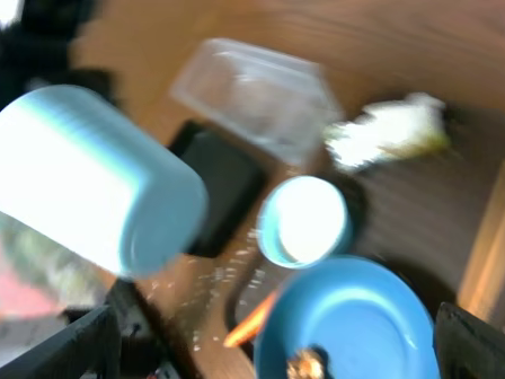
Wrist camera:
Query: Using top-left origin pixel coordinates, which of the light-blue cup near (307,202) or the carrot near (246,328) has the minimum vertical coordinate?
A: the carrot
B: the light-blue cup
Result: B
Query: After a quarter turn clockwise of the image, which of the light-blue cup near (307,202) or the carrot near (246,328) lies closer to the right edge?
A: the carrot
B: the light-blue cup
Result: B
